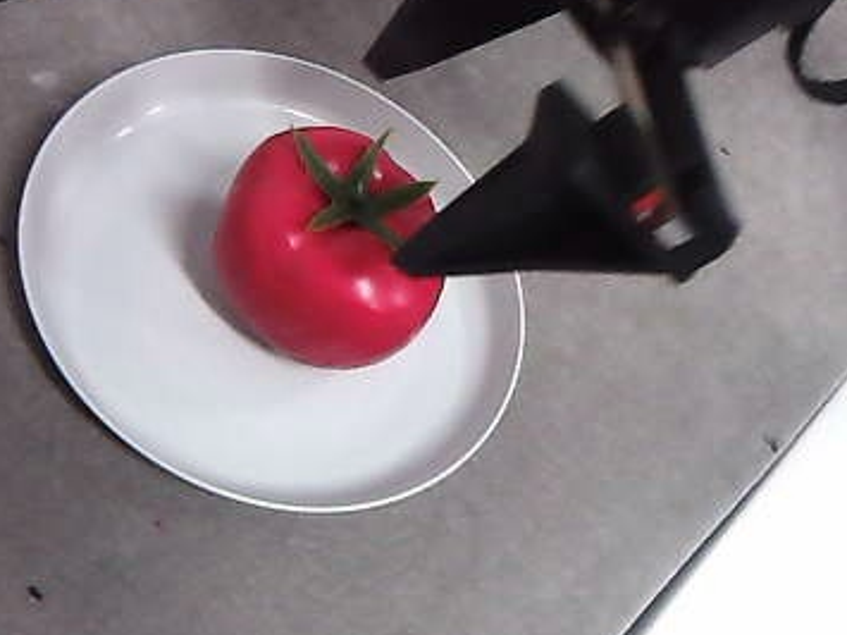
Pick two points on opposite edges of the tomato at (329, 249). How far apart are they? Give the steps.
Real size ≈ 8.3 cm
Edge pixels: (329, 127), (329, 366)
Apparent size = 366 - 127 = 239 px
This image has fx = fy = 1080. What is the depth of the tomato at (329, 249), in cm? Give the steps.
Distance = focal length * real size / apparent size = 1080 * 8.3 / 239 = 37.5 cm
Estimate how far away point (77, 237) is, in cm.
38.0
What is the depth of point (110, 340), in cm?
37.5
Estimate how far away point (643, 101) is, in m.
0.270
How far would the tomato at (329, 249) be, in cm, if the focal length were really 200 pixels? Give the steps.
Distance = focal length * real size / apparent size = 200 * 8.3 / 239 = 6.9 cm
